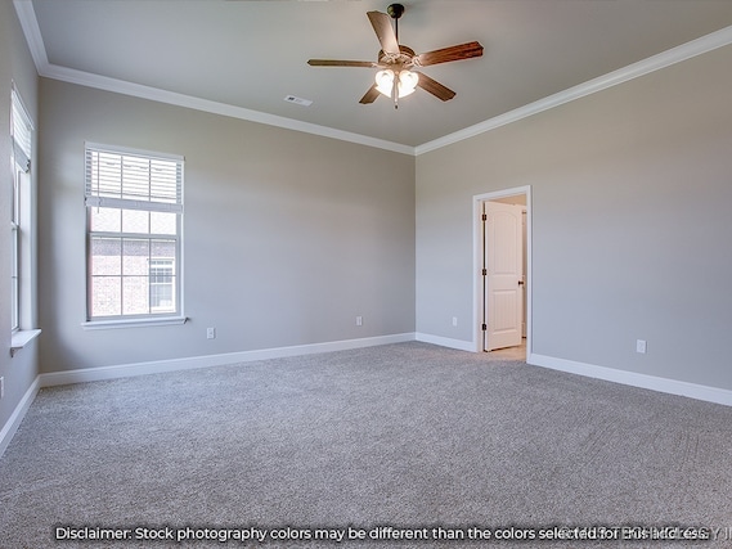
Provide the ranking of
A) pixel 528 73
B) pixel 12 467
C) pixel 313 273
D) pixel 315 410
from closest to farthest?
pixel 12 467, pixel 315 410, pixel 528 73, pixel 313 273

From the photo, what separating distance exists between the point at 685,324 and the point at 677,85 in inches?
81.2

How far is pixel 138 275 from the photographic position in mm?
4183

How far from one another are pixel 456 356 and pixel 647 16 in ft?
12.2

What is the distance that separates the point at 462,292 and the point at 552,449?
3.17 m

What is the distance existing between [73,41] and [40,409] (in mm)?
2947

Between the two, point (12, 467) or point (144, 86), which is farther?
point (144, 86)

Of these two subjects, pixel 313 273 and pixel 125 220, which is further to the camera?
pixel 313 273

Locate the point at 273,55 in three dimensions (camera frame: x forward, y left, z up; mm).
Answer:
(3424, 795, 1892)

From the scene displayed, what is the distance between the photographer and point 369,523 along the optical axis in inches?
65.7

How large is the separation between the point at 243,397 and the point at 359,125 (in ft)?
11.7

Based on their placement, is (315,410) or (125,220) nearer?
(315,410)

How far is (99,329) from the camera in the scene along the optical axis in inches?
156

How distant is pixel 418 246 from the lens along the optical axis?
6087mm

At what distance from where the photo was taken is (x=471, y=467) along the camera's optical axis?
6.95ft

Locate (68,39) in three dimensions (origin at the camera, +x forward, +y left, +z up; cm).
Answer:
(326, 239, 190)

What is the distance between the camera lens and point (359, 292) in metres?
5.57

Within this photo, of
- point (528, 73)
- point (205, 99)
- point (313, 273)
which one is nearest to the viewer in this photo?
point (528, 73)

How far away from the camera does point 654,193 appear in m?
3.43

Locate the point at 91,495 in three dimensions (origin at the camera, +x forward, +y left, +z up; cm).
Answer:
(194, 131, -106)

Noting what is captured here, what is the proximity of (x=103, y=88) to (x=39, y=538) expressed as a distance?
3919 mm

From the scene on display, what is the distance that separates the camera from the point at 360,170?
5594 mm

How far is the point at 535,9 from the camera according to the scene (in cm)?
274
